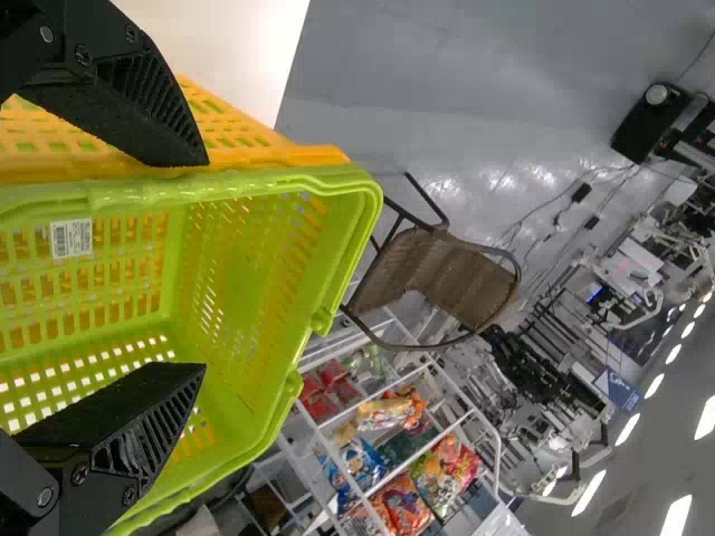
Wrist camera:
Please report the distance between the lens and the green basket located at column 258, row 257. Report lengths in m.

0.36 m

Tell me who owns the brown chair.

I can't tell who owns the chair from a photo.

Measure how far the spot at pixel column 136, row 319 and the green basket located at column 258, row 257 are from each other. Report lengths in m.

0.22 m

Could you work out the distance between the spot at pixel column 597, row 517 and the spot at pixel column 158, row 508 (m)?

7.05 m

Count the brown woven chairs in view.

One chair

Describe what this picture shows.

A black two-fingered gripper is at a lime green plastic basket next to an orange one, with a brown chair, a white wire rack of colorful packages and lab-like equipment in the background.

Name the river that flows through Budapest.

The Danube

